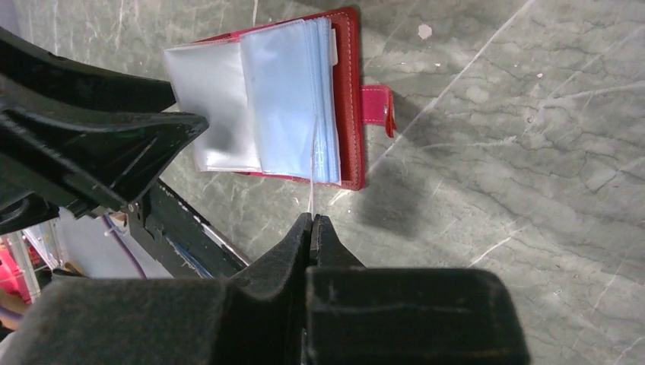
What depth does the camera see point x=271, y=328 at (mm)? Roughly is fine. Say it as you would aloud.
fifty-two millimetres

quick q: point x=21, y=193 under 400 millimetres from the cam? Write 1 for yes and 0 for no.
1

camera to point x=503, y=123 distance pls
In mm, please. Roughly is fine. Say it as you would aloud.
one hundred fifty-one millimetres

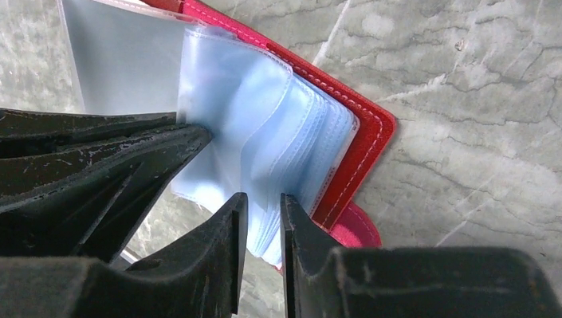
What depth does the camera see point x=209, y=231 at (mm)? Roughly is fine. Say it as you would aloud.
ninety-nine millimetres

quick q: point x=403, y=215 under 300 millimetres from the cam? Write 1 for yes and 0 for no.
1

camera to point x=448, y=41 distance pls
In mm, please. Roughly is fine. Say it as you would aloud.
one hundred one millimetres

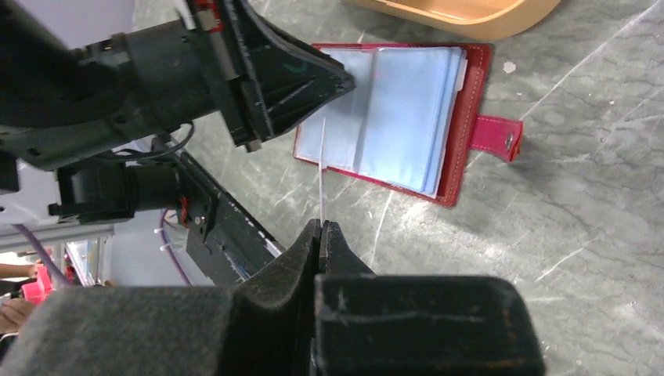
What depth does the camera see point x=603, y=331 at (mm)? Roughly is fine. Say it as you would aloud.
one hundred seventy-nine millimetres

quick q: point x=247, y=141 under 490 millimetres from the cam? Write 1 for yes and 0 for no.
1

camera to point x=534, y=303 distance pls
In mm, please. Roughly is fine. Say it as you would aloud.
two hundred millimetres

